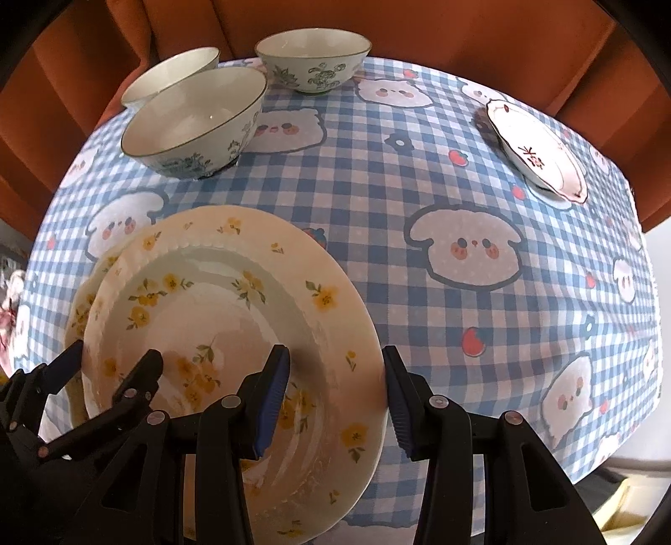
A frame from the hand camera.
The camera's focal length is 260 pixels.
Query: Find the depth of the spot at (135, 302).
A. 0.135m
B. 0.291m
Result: A
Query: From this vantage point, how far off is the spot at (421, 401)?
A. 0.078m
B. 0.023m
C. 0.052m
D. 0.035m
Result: A
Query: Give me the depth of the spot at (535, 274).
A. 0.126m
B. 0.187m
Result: B
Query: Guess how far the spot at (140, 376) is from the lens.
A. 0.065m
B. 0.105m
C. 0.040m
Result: B
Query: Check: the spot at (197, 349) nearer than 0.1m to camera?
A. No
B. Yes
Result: A
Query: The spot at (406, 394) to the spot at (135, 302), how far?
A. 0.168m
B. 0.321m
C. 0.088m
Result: A
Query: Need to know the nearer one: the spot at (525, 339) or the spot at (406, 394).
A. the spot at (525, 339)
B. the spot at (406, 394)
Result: B
